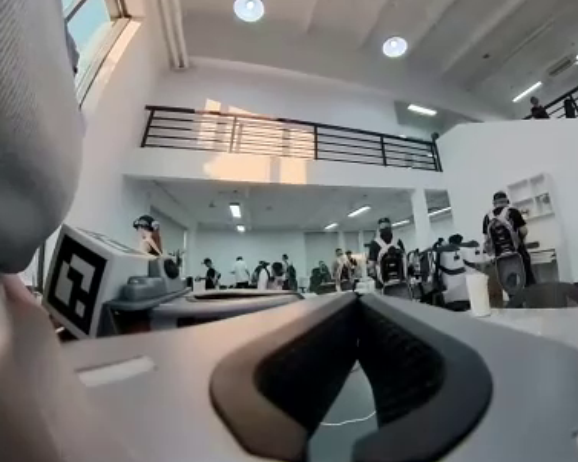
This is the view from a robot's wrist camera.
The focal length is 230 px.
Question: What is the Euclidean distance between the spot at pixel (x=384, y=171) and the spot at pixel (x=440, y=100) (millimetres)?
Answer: 3295

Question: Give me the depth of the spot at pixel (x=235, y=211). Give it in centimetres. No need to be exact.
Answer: 524

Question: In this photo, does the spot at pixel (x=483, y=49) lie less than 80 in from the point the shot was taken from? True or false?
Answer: False.

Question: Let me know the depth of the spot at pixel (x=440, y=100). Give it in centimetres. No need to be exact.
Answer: 465

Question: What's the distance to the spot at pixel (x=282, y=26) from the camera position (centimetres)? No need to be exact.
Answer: 401

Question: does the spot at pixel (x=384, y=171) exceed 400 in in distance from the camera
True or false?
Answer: False.

